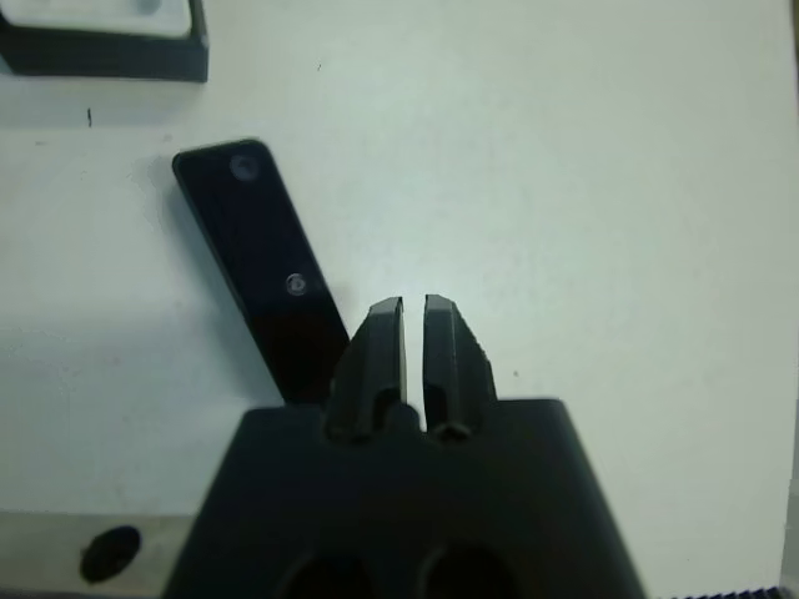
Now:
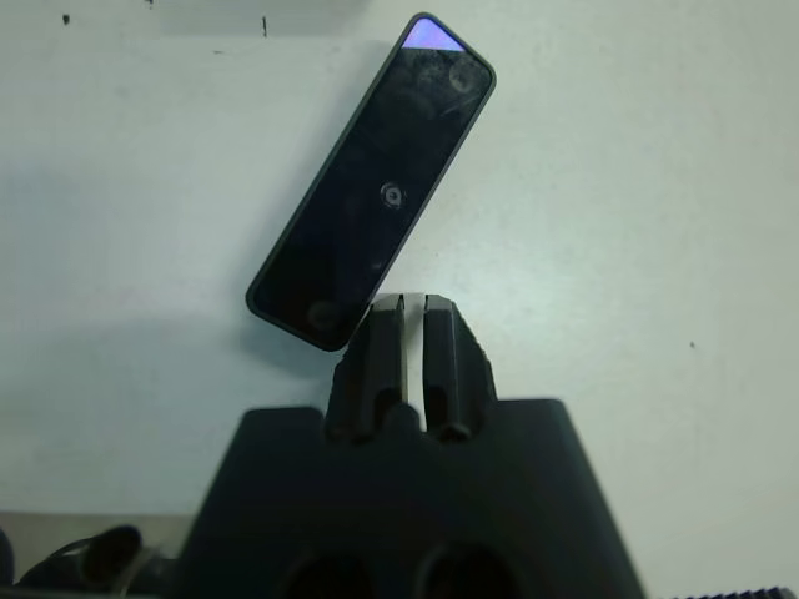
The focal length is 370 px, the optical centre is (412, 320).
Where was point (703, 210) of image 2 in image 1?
[522, 264]
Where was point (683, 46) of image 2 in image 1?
[498, 131]
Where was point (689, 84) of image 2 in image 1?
[505, 162]
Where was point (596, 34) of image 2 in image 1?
[421, 123]
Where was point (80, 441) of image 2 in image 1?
out of view
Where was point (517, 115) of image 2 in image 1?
[354, 193]
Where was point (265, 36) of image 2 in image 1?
[90, 127]
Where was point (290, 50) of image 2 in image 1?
[117, 138]
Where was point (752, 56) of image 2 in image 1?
[559, 135]
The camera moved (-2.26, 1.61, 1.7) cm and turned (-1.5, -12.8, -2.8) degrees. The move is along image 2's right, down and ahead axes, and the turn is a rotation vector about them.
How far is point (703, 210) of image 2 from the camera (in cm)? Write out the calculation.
Same point in image 1: (522, 264)
Lens distortion: small
With the camera's turn undone = (522, 264) rotated by (1.5, 12.8, 2.8) degrees = (624, 256)
Shift in x = 624 - 703 = -79 px
Pixels from centre = 624 - 412 = 212 px
Depth = (focal length * move right - pixels from centre * move ahead) / shift = (370 * (-2.26) - 212 * 1.7) / (-79) = (-836.2 - 360.4) / (-79) = -1196.6 / (-79) = 15.1 cm
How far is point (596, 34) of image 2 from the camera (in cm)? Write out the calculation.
Same point in image 1: (421, 123)
Lens distortion: small
With the camera's turn undone = (421, 123) rotated by (1.5, 12.8, 2.8) degrees = (517, 106)
Shift in x = 517 - 596 = -79 px
Pixels from centre = 517 - 412 = 105 px
Depth = (focal length * move right - pixels from centre * move ahead) / shift = (370 * (-2.26) - 105 * 1.7) / (-79) = (-836.2 - 178.5) / (-79) = -1014.7 / (-79) = 12.8 cm
